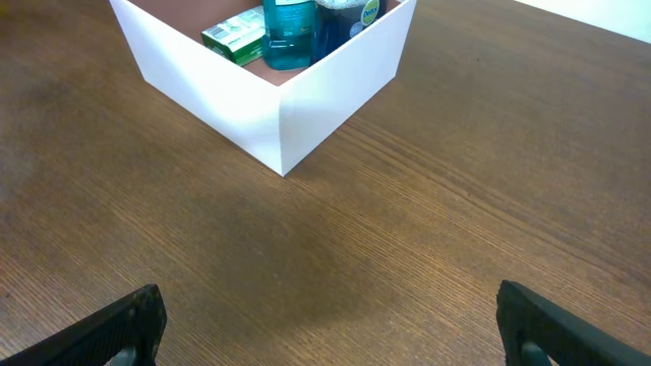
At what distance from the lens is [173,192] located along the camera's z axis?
267 mm

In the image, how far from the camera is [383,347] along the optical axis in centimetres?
21.0

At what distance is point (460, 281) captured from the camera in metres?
0.24

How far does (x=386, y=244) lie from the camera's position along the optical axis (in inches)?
9.91

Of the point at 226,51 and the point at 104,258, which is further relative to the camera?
the point at 226,51

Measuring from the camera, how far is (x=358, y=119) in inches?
13.02

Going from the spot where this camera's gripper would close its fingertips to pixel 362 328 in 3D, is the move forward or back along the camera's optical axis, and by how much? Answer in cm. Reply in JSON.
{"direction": "forward", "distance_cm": 12.0}

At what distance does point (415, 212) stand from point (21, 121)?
363 millimetres

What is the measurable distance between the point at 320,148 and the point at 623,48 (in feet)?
1.53

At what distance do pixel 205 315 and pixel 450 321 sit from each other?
0.532ft

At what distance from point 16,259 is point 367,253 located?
247 mm

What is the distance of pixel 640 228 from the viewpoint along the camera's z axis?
0.28 meters

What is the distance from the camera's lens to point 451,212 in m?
0.27

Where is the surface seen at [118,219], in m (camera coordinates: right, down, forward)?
(-0.156, 0.029, 0.250)

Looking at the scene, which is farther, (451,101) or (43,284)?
(451,101)

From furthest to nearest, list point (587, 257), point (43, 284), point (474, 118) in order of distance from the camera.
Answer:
point (474, 118)
point (587, 257)
point (43, 284)

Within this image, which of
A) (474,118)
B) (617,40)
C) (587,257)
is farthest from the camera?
(617,40)

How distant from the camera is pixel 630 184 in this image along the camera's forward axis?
11.98 inches

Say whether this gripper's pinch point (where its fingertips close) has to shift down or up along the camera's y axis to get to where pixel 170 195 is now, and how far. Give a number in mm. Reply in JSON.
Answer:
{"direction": "up", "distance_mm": 24}

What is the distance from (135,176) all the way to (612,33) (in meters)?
0.65

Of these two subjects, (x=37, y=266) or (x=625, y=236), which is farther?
(x=625, y=236)

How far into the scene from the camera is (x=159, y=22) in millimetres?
244

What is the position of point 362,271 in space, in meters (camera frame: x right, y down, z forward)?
(0.029, 0.065, 0.238)

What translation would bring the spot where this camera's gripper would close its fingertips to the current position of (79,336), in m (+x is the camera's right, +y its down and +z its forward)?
(-0.050, -0.003, -0.027)

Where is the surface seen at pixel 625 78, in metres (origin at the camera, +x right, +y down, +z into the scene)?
(0.378, -0.129, 0.408)

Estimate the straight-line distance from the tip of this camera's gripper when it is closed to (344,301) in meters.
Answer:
0.14

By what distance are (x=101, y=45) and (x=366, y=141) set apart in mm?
326
